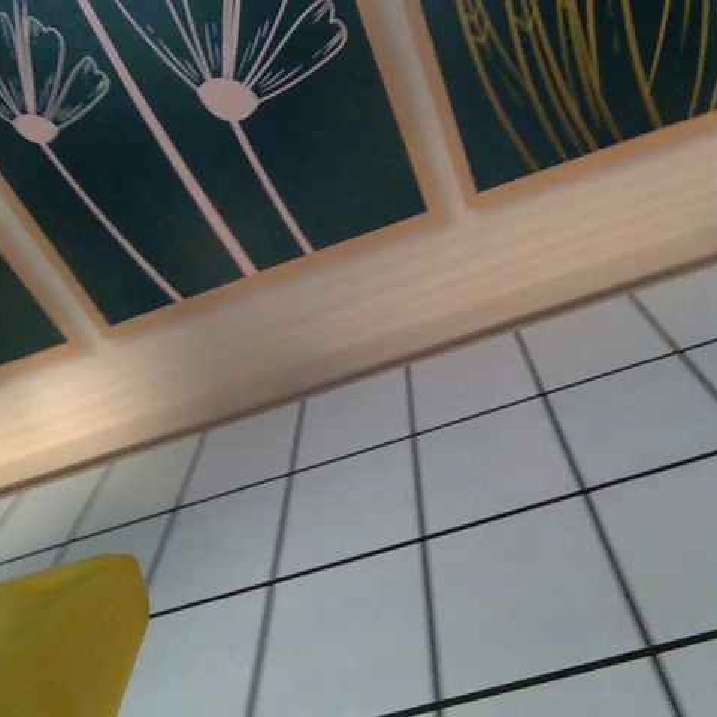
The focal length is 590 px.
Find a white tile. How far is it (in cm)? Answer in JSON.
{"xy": [647, 417], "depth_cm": 37.9}
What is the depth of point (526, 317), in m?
0.546
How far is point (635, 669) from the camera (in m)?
0.257
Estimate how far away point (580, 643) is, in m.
0.275
